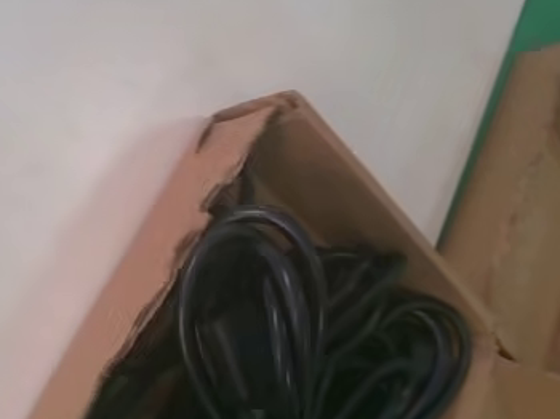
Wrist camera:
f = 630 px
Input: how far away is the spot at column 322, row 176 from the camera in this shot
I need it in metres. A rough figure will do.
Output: 0.26
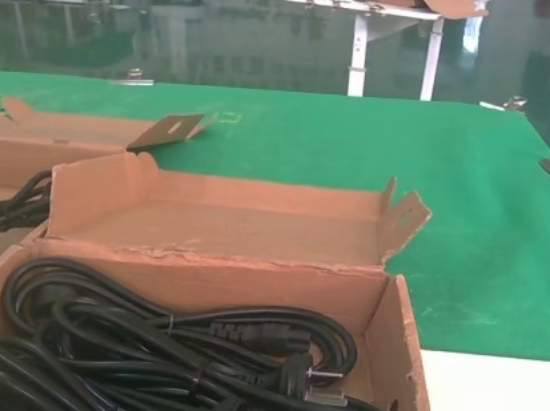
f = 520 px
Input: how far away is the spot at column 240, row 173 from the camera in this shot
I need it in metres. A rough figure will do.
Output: 0.57
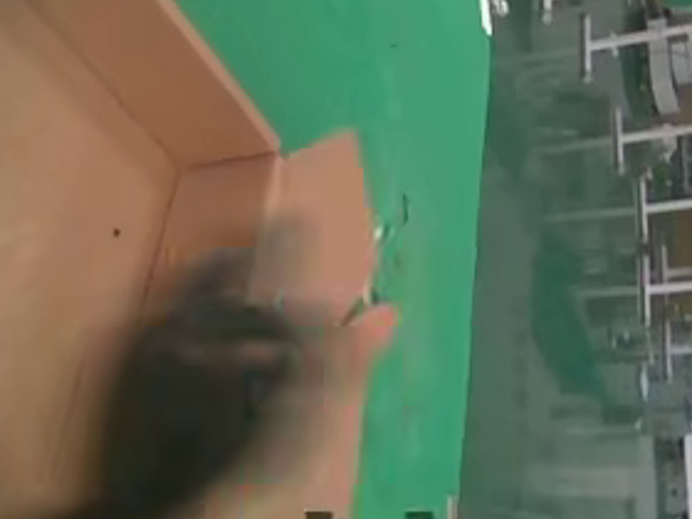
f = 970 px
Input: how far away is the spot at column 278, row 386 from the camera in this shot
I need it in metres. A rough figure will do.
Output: 0.42
